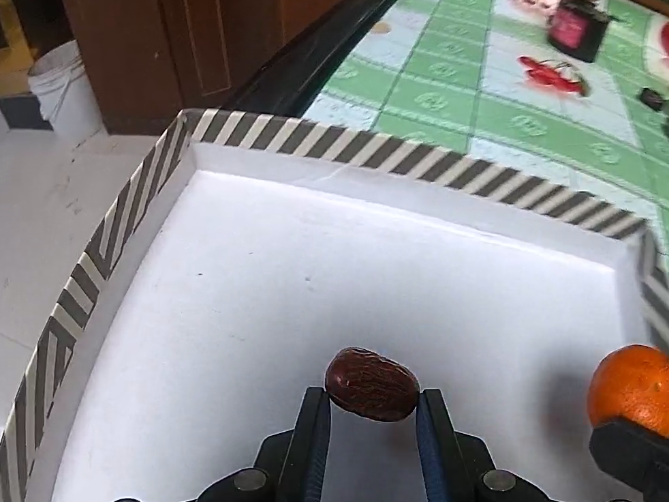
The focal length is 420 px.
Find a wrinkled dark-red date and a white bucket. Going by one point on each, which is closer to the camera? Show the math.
Wrinkled dark-red date: at (370, 385), depth: about 11.8 cm
White bucket: at (56, 77), depth: about 108.1 cm
Compare the depths: 11.8 < 108.1
Closer to the camera: wrinkled dark-red date
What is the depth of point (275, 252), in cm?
17.3
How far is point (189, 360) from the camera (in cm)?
14.5
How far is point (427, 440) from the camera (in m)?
0.10
